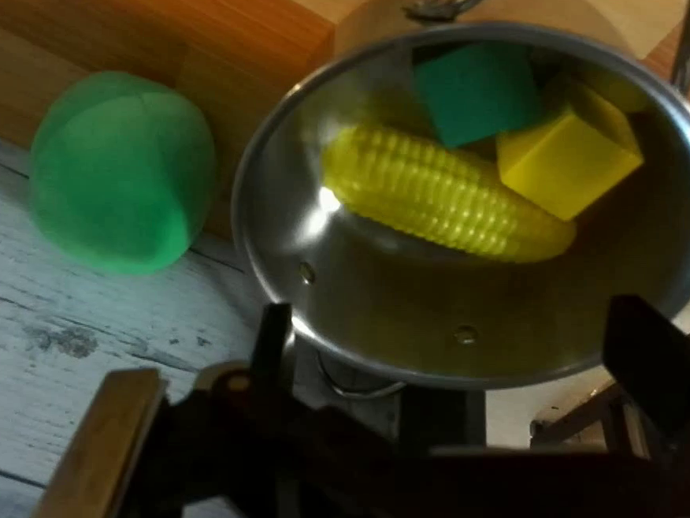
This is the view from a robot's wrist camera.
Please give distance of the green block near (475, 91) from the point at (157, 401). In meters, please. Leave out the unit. 0.114
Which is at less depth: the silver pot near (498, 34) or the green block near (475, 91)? silver pot
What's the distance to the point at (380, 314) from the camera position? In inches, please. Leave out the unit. 7.9
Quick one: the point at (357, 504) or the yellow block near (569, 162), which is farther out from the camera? yellow block near (569, 162)
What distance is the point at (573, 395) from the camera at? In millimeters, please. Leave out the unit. 1053
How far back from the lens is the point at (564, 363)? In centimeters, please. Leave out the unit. 17.7
